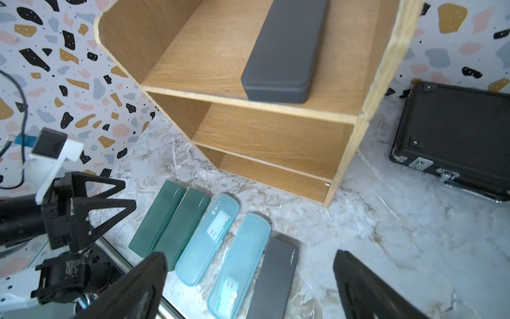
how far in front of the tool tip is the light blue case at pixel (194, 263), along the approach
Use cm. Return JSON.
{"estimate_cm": 22.4}

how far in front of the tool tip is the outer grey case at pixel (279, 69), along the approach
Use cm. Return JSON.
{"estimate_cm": 13.2}

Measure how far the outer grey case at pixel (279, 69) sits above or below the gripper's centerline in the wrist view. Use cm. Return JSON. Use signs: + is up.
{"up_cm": 8.3}

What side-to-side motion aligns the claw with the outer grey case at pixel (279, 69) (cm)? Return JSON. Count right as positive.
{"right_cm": 2.6}

